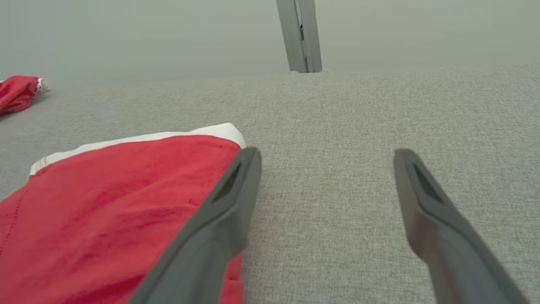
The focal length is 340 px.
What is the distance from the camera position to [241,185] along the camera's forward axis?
9.5 centimetres

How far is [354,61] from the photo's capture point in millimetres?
705

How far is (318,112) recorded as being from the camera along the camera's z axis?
33.4 centimetres

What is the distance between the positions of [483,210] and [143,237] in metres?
0.202

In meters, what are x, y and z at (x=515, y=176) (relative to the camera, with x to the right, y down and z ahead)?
(0.173, 0.018, 0.219)

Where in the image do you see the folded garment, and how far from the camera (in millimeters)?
(84, 240), 196 millimeters

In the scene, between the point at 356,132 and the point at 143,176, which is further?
the point at 356,132

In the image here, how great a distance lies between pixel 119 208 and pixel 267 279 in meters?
0.093

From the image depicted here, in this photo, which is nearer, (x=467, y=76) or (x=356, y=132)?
(x=356, y=132)

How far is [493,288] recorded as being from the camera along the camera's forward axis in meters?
0.060

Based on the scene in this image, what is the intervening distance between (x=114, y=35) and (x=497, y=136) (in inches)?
32.21

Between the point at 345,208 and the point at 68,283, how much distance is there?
16.0cm

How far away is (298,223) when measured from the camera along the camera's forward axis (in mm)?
229

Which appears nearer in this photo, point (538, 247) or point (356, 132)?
point (538, 247)

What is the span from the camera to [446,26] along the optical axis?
608mm

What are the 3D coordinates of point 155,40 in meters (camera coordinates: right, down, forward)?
(-0.258, -0.254, 0.790)

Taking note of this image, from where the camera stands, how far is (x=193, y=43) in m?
0.772

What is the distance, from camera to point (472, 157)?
0.241 metres
